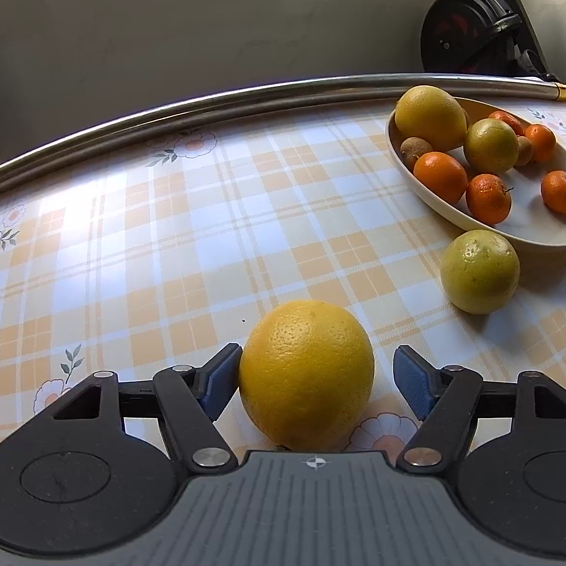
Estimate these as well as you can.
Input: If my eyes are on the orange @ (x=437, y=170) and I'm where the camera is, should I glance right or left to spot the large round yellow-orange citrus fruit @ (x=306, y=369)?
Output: Left
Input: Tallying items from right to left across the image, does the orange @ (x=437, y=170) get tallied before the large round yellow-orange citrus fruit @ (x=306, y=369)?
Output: Yes
